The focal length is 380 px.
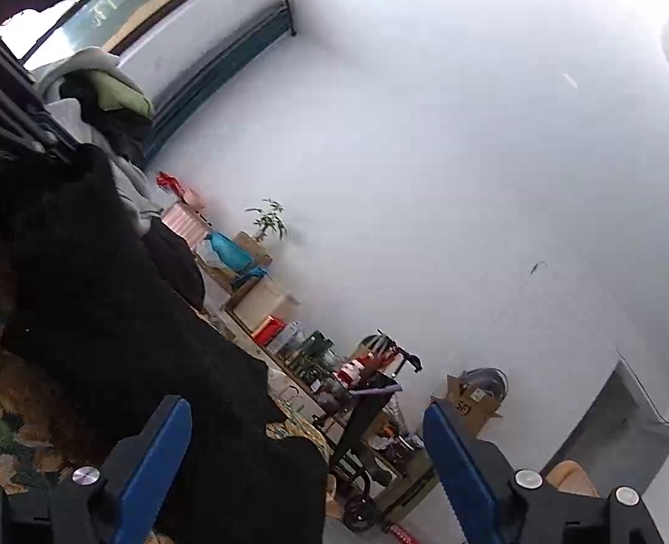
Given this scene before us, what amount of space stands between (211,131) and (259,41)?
97.8cm

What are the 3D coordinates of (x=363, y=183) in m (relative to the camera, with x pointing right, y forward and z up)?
(0.230, 2.896, 0.690)

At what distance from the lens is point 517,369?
2.66 m

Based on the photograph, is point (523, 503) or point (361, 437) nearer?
point (523, 503)

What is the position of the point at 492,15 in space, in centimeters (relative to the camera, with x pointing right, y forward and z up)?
(95.0, 170.0, 150.3)

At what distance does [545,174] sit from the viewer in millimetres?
2479

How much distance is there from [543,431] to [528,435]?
15.2 centimetres

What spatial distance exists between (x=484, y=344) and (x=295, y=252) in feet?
5.22

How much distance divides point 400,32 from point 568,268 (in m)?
2.31

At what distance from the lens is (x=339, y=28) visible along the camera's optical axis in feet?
9.05

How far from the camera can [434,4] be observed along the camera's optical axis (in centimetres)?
192.7

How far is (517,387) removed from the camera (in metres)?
2.63

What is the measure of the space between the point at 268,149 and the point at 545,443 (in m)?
3.32

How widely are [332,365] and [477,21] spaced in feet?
7.93

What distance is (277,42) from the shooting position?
3136 millimetres

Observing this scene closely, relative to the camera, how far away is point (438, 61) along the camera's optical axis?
7.827 feet

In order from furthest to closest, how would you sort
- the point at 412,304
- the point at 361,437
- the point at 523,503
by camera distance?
the point at 412,304 > the point at 361,437 > the point at 523,503

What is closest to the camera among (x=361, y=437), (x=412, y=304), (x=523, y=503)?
(x=523, y=503)

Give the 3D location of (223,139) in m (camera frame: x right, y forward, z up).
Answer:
(-0.914, 2.954, 1.126)

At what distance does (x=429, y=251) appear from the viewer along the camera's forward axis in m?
2.81

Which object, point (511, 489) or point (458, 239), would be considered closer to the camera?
point (511, 489)

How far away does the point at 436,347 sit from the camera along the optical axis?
2.69 metres
